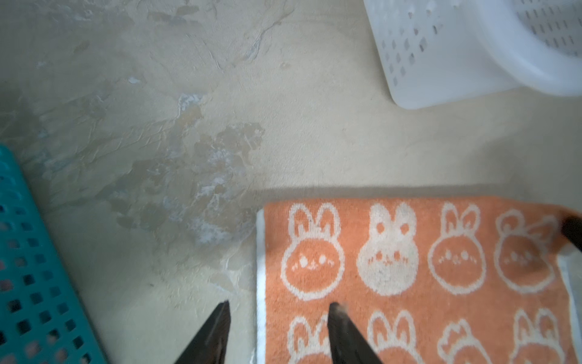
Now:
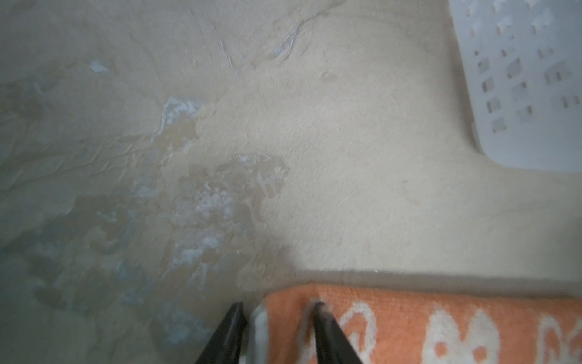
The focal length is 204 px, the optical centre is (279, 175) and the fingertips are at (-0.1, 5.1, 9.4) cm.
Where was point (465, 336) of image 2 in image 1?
[394, 217]
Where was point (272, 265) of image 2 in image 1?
[259, 191]
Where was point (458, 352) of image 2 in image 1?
[391, 228]
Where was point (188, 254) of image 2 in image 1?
[206, 189]
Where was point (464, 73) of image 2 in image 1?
[377, 49]
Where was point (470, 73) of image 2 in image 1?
[380, 49]
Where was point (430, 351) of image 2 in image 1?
[374, 230]
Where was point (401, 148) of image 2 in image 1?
[339, 107]
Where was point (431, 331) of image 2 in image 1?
[373, 215]
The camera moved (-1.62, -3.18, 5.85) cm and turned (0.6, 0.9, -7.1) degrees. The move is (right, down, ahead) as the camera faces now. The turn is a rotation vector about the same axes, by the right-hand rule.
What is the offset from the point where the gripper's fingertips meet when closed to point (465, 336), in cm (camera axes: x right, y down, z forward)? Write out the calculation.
Match in image 1: (394, 217)
Lens distortion: small
Without the rotation = (394, 217) rotated by (-0.6, -0.9, 7.1) degrees = (384, 232)
Disparity in y = 232 - 336 = -104 px
Pixels from centre = 232 - 175 = 57 px
Depth = (focal length * move down - pixels from centre * move ahead) / disparity = (204 * (-3.18) - 57 * 5.85) / (-104) = (-648.72 - 333.45) / (-104) = -982.17 / (-104) = 9.4 cm
Right of the camera ≈ 8.6 cm
Down from the camera ≈ 7.0 cm
From the fingertips = (right, down, depth) - fingertips = (8.6, 7.0, 9.4) - (-0.1, 5.1, 9.4) = (8.7, 1.9, 0.0) cm
Is that point where the fingertips would close? no
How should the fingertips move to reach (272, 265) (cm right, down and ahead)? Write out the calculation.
Match in image 1: (259, 191)
Lens distortion: small
Without the rotation = (259, 191) rotated by (-0.6, -0.9, 7.1) degrees = (254, 190)
Disparity in y = 190 - 265 = -75 px
Pixels from centre = 190 - 175 = 15 px
Depth = (focal length * move down - pixels from centre * move ahead) / disparity = (204 * (-3.18) - 15 * 5.85) / (-75) = (-648.72 - 87.75) / (-75) = -736.47 / (-75) = 9.8 cm
Right of the camera ≈ -0.3 cm
Down from the camera ≈ 4.0 cm
From the fingertips = (right, down, depth) - fingertips = (-0.3, 4.0, 9.8) - (-0.1, 5.1, 9.4) = (-0.2, -1.1, 0.4) cm
Is that point where the fingertips would close? maybe
